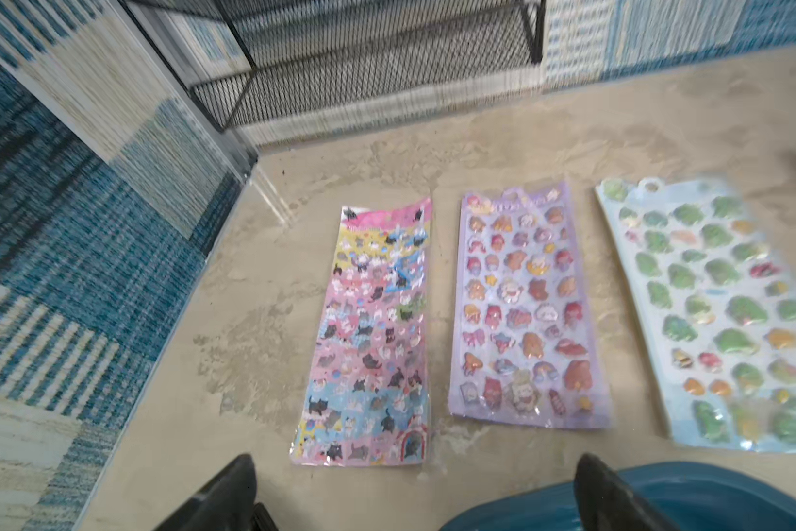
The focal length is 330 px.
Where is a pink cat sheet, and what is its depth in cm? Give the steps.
Location: (370, 328)
Endpoints: (359, 466), (361, 208)
Size in the image = √((361 - 359)² + (466 - 208)²) = 258 px
Actual size ≈ 22.2 cm
Distance = focal length · actual size / size in the image = 330 · 22.2 / 258 = 28.4 cm
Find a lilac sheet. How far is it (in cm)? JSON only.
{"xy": [526, 312], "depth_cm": 23.9}
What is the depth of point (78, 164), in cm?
30.7
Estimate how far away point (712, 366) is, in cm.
19.4
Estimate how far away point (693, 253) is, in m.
0.235
